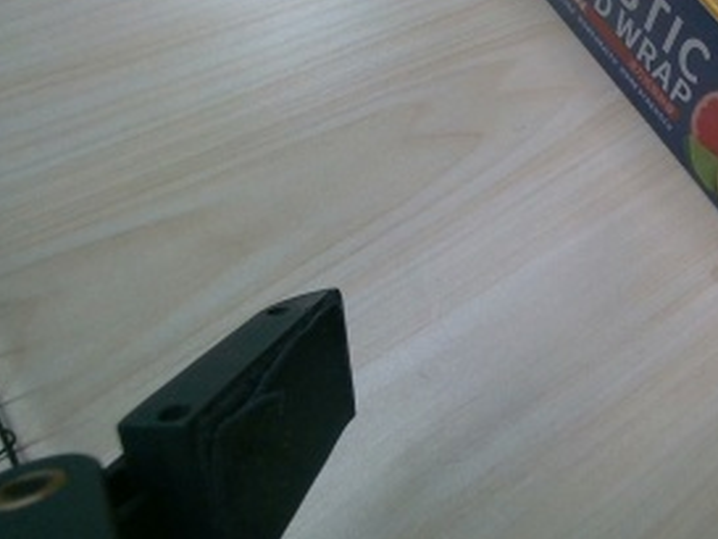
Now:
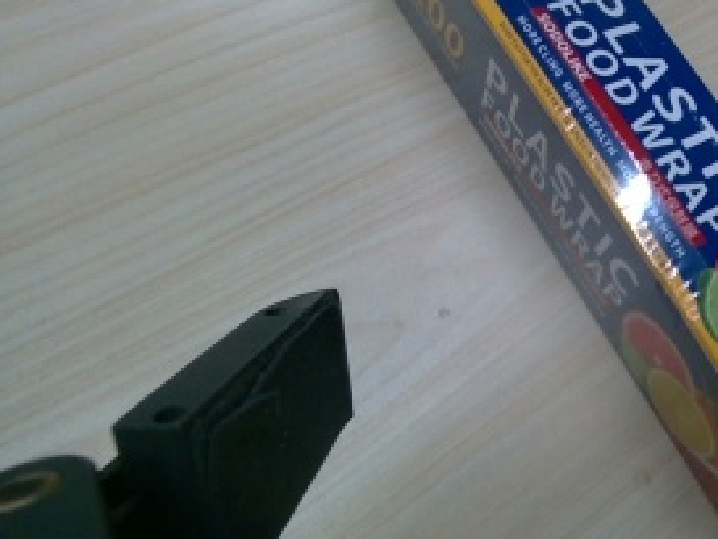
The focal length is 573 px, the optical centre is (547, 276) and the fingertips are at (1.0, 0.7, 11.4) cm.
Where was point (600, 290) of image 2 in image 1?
[668, 96]
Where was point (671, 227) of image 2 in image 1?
out of view
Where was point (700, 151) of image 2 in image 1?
out of view
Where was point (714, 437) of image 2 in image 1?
out of view
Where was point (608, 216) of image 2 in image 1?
out of view
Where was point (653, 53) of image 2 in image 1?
out of view
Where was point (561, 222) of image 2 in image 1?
[627, 40]
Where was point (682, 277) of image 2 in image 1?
out of view
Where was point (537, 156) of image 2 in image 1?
out of view
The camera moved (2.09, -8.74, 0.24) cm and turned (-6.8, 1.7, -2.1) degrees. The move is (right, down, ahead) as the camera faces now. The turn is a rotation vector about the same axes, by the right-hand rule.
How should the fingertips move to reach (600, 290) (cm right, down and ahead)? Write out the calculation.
In image 1: (668, 96)
Lens distortion: small
Corrected for the turn = (668, 96) rotated by (6.8, -1.7, 2.1) degrees = (663, 24)
Shift in y = 24 - 290 = -266 px
Pixels from centre = 24 - 276 = -252 px
Depth = (focal length * move down - pixels from centre * move ahead) / shift = (573 * (-8.74) - (-252) * 0.24) / (-266) = (-5008.02 - (-60.48)) / (-266) = -4947.54 / (-266) = 18.6 cm
Right of the camera = (x - centre x) * depth / focal length = (600 - 547) * 18.6 / 573 = 1.7 cm
Down from the camera = (y - centre y) * depth / focal length = (290 - 276) * 18.6 / 573 = 0.5 cm
Offset = (right, down, depth) - fingertips = (1.7, 0.5, 18.6) - (1.0, 0.7, 11.4) = (0.7, -0.2, 7.2) cm
Would closing now pinch that exact spot? no
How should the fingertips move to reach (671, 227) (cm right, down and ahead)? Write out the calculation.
In image 1: out of view, so can't triangulate
Depth by eye: about 15.4 cm
Right of the camera = (x - centre x) * depth / focal length = (671 - 547) * 15.4 / 573 = 3.3 cm
Down from the camera = (y - centre y) * depth / focal length = (227 - 276) * 15.4 / 573 = -1.3 cm
Offset = (right, down, depth) - fingertips = (3.3, -1.3, 15.4) - (1.0, 0.7, 11.4) = (2.3, -2.0, 4.0) cm
Would closing now pinch that exact spot? no
